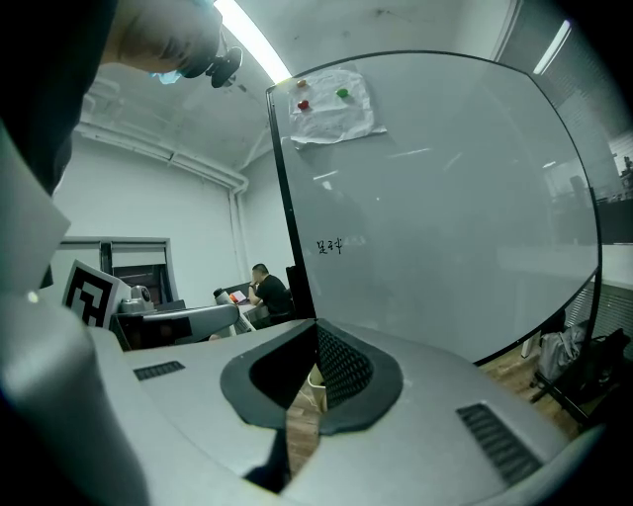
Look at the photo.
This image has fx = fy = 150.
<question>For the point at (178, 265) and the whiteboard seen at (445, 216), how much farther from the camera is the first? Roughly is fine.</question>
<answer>50 inches</answer>
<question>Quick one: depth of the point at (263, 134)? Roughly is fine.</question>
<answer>85 inches</answer>
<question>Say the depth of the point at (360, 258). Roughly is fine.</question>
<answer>11 inches</answer>
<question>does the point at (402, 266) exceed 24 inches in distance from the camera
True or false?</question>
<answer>False</answer>
